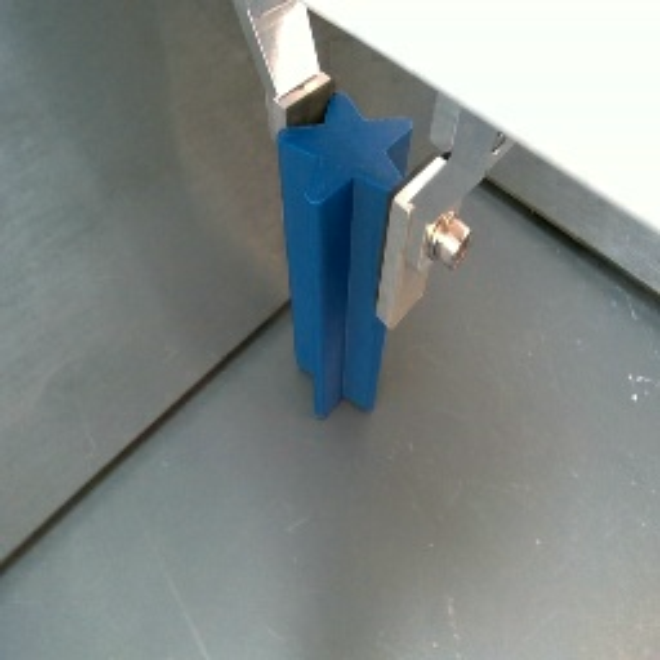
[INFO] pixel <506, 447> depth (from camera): 7.4 inches
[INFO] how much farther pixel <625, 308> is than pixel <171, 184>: 1.3 inches
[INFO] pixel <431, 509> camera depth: 6.9 inches
